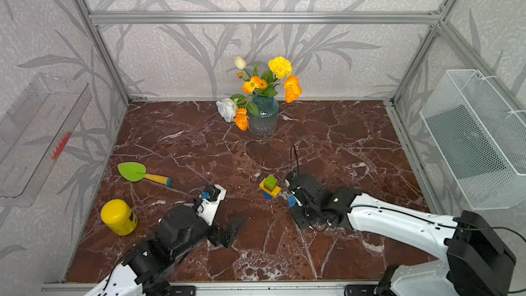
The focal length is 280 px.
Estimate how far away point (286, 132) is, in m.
1.119
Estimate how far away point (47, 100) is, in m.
0.797
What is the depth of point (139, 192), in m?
0.960
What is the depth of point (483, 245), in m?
0.471
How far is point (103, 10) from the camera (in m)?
0.952
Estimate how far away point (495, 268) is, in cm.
44.0
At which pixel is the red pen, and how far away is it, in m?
(60, 147), 0.682 m
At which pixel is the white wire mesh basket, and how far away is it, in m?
(500, 174), 0.619 m
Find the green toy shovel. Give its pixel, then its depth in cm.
(132, 171), 100.4 cm
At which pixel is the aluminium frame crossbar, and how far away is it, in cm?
(93, 19), 95.0 cm
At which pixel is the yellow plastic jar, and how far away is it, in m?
(116, 214), 0.799 m
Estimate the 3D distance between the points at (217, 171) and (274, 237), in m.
0.302
